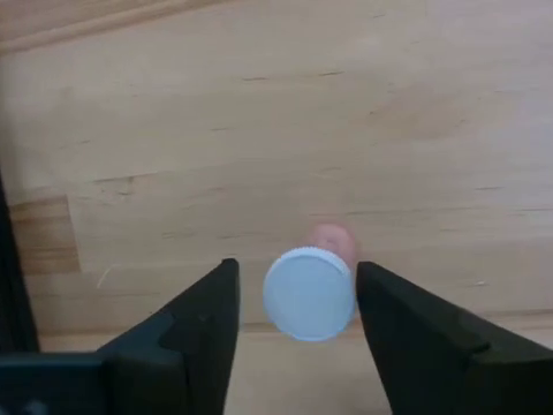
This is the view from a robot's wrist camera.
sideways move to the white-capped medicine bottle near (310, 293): 0.3 centimetres to the right
